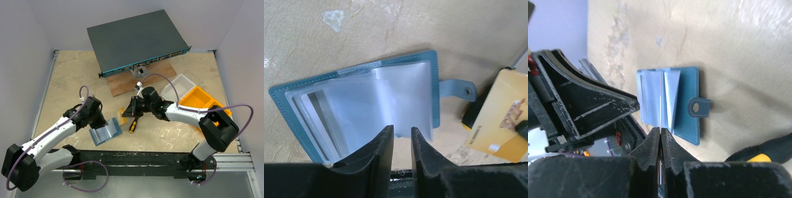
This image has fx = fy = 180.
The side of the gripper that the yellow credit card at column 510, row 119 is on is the right.
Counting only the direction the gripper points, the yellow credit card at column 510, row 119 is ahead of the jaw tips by 0.008m.
